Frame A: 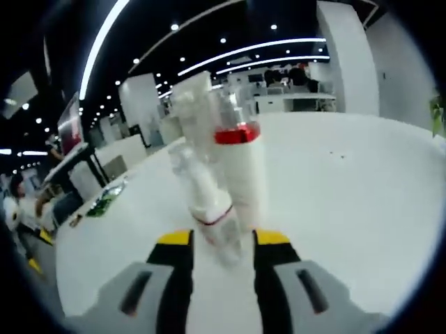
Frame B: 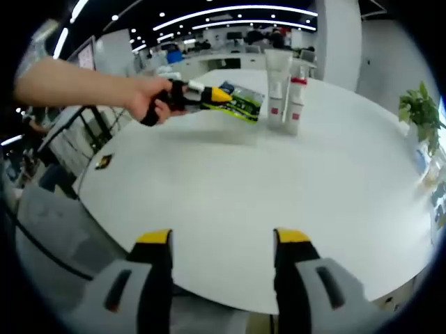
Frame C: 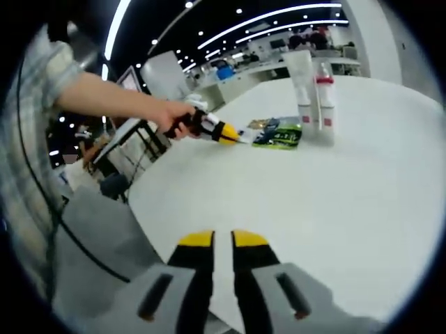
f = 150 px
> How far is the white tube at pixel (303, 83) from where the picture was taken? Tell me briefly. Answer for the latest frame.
Its depth is about 21.4 centimeters.
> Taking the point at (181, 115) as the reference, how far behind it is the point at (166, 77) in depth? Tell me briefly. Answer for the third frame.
It's 328.9 centimeters deeper.
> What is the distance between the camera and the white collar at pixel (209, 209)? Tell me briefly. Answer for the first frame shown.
Roughly 9.2 centimeters from the viewpoint.
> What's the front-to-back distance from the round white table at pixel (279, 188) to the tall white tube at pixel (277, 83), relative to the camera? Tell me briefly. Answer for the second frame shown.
Approximately 3.5 centimeters.
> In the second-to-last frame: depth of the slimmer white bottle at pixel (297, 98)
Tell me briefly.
25.0 centimeters or so.
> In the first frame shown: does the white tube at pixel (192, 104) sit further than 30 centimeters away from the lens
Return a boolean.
false
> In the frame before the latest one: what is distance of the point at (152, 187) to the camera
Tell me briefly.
Depth: 24.4 centimeters.
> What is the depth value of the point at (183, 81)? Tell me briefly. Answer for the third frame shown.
395.2 centimeters, roughly.
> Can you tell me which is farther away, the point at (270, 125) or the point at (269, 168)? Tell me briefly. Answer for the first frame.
The farther one is the point at (270, 125).
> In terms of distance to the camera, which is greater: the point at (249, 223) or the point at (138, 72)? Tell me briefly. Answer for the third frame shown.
the point at (138, 72)
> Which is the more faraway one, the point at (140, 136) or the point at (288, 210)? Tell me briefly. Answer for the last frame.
The point at (140, 136), I'd say.
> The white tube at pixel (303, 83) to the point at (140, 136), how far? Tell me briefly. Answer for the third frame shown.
~163.7 centimeters
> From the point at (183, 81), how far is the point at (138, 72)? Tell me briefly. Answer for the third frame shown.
Around 173.7 centimeters, point to point.
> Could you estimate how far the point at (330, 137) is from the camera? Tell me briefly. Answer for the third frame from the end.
Close to 35.0 centimeters.
